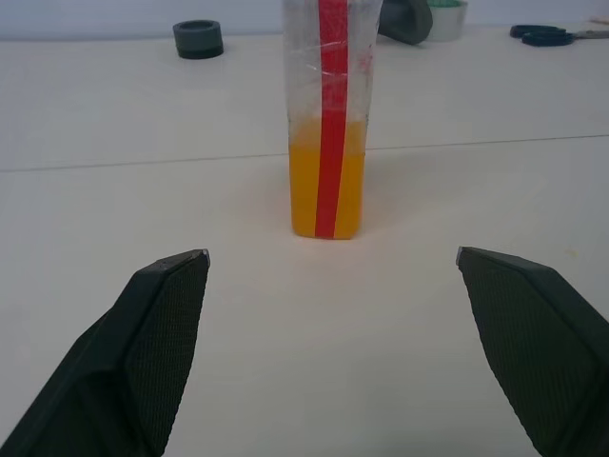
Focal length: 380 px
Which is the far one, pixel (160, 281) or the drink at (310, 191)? I'd go with the drink at (310, 191).
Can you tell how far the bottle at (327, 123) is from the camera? Looks like 18.4 centimeters.
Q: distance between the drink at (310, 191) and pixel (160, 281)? Straight line: 14.0 centimeters.
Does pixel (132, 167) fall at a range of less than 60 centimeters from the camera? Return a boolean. true
